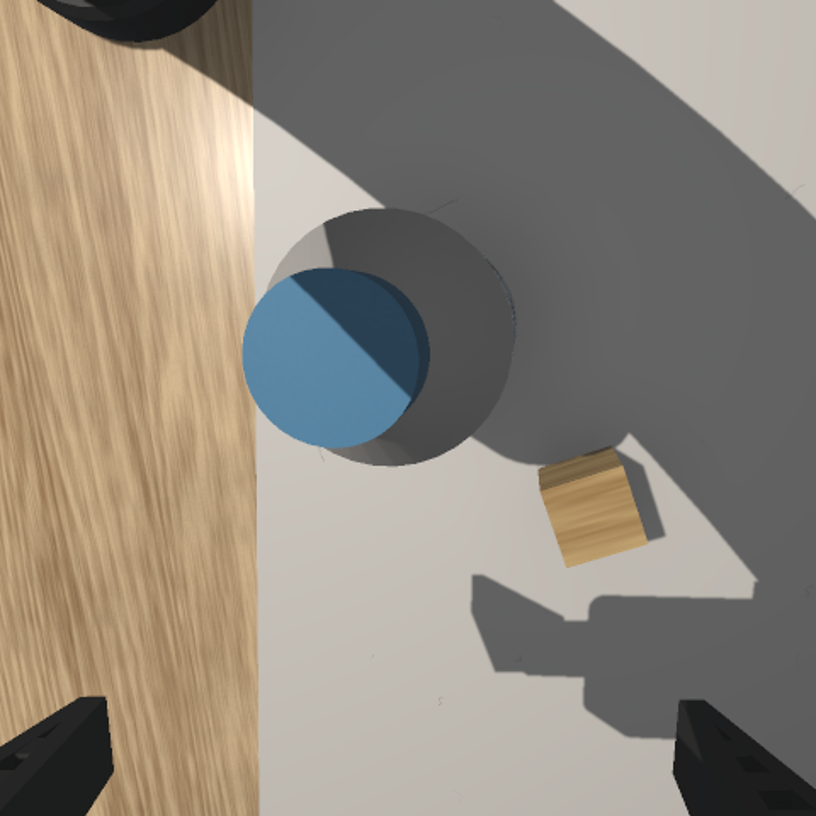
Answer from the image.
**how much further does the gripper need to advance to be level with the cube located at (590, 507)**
10.9 cm

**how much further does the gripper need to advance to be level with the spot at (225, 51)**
15.7 cm

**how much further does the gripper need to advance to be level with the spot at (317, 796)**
14.6 cm

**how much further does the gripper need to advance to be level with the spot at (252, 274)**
15.5 cm

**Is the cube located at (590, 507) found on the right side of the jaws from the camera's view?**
yes

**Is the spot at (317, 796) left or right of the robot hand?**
left

